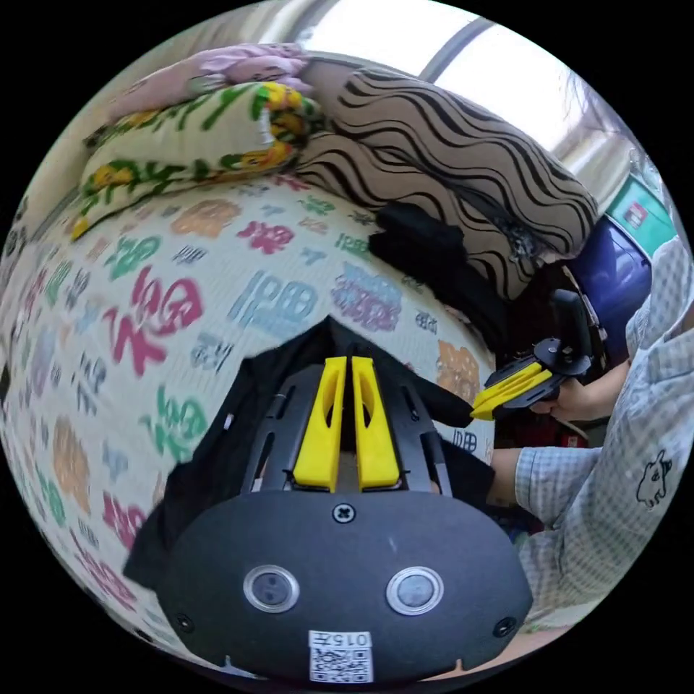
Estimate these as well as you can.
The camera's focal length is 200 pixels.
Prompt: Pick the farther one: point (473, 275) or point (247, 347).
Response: Point (473, 275) is more distant.

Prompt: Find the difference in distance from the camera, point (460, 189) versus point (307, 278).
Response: By about 4.4in.

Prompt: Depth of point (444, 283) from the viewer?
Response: 22.5in or so.

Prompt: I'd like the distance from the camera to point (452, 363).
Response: Estimated at 20.1in.

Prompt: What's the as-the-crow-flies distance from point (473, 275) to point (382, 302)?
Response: Roughly 15.4in.

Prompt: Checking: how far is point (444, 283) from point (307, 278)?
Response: That's roughly 16.3in.

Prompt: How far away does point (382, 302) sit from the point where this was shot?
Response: It's about 19.6in away.

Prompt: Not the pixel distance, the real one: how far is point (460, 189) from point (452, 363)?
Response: That's roughly 26.6in.

